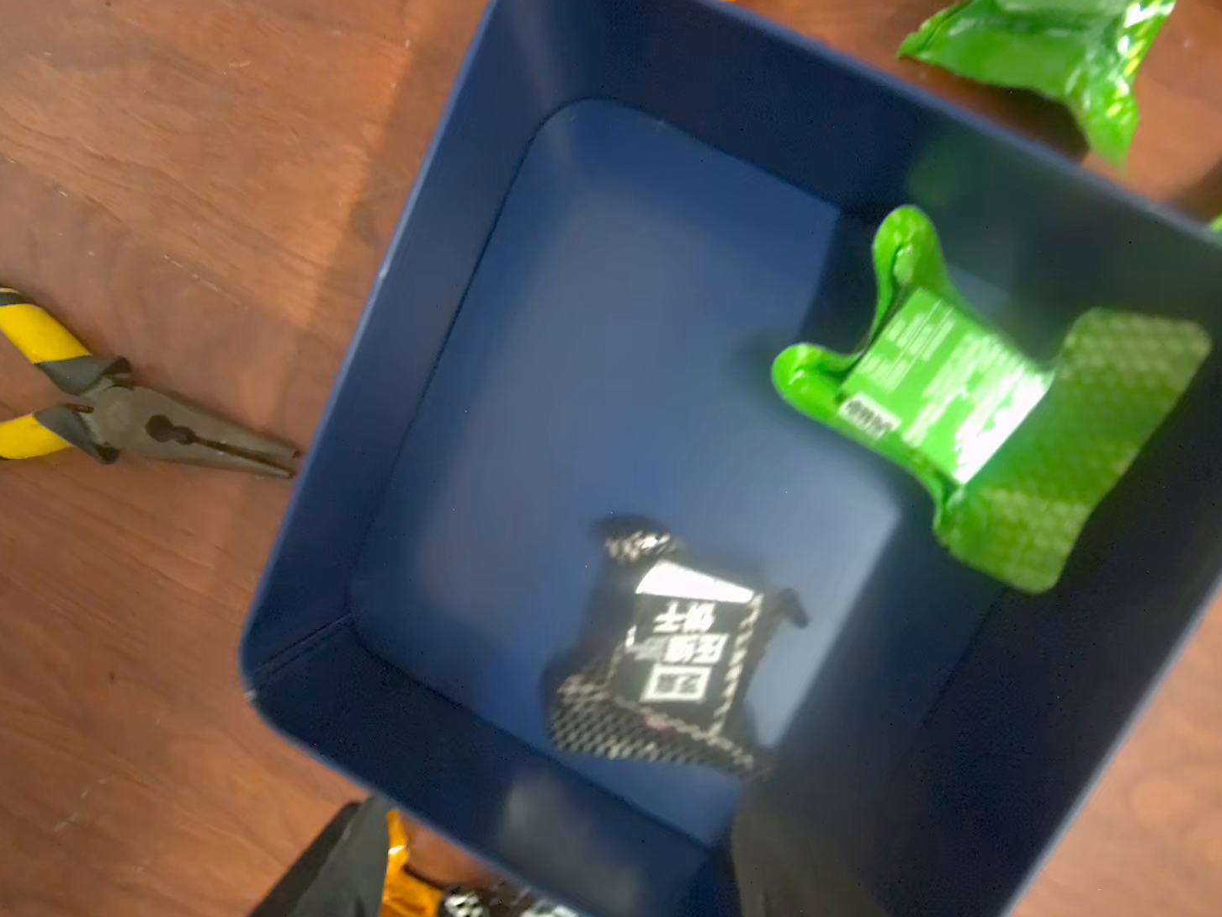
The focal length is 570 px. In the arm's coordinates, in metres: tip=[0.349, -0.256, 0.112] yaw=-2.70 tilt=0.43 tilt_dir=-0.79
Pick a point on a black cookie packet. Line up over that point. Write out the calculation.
Black cookie packet: at (682, 629)
Spot straight below the gripper: (608, 644)
Error right in the image ≈ 0.022 m
Error up in the image ≈ 0.006 m
Image right, in the arm's axes = (cos(yaw), sin(yaw)) = (cos(-2.70), sin(-2.70)) = (-0.904, -0.427)
Image up, in the arm's axes = (-sin(yaw), cos(yaw)) = (0.427, -0.904)
Move = error right · image right + error up · image up = 0.022 · (-0.904, -0.427) + 0.006 · (0.427, -0.904) = (-0.017, -0.015) m
Goal = tip + move = (0.349, -0.256) + (-0.017, -0.015) = (0.332, -0.271) m
Distance to move = √((-0.017)² + (-0.015)²) = 0.023 m
Lined up before the move (within 0.02 m)? 0.023 ≥ 0.02, so no
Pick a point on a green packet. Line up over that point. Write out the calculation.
Green packet: at (1018, 439)
Spot straight below the gripper: (608, 644)
Error right in the image ≈ 0.111 m
Error up in the image ≈ 0.059 m
Image right, in the arm's axes = (cos(yaw), sin(yaw)) = (cos(-2.70), sin(-2.70)) = (-0.904, -0.427)
Image up, in the arm's axes = (-sin(yaw), cos(yaw)) = (0.427, -0.904)
Move = error right · image right + error up · image up = 0.111 · (-0.904, -0.427) + 0.059 · (0.427, -0.904) = (-0.075, -0.101) m
Goal = tip + move = (0.349, -0.256) + (-0.075, -0.101) = (0.274, -0.357) m
Distance to move = √((-0.075)² + (-0.101)²) = 0.126 m
Lined up before the move (within 0.02 m)? 0.126 ≥ 0.02, so no
